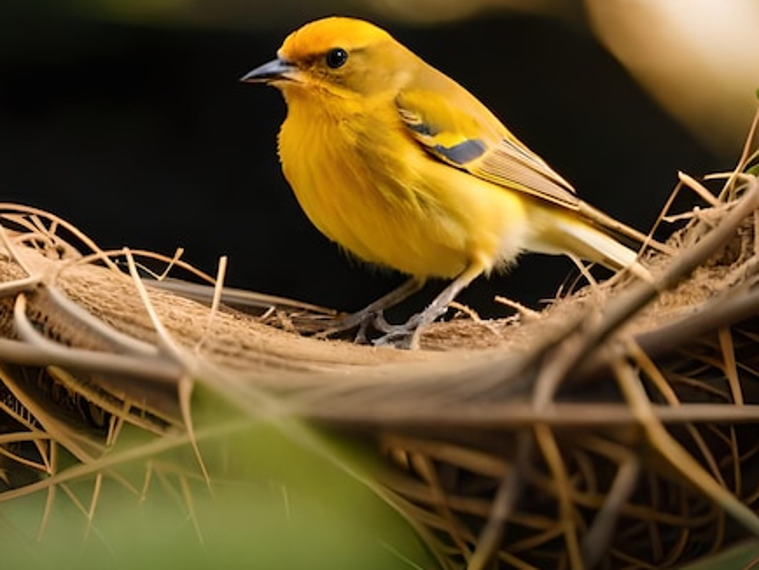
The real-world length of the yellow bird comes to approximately 11.5 centimeters.
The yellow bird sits 55.3 centimeters from the camera.
